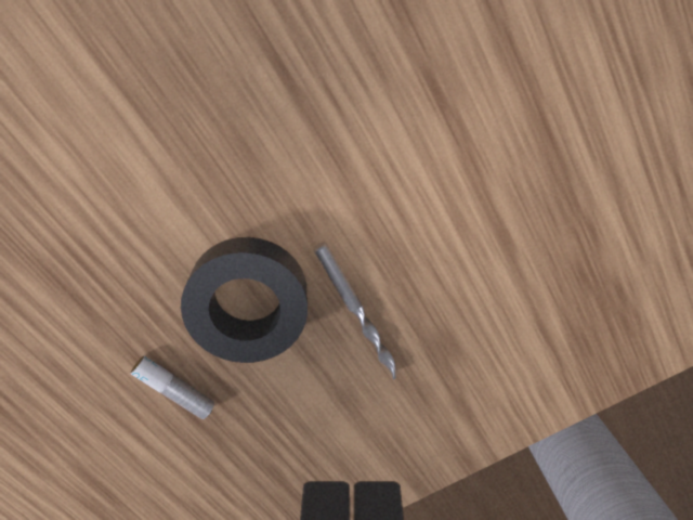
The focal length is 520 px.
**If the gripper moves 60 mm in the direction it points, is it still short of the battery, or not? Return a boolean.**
True

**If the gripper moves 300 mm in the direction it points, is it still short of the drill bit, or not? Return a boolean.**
False

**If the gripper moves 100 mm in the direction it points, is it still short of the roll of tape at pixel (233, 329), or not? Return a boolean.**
True

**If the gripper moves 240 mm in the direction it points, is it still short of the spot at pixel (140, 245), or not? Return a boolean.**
False

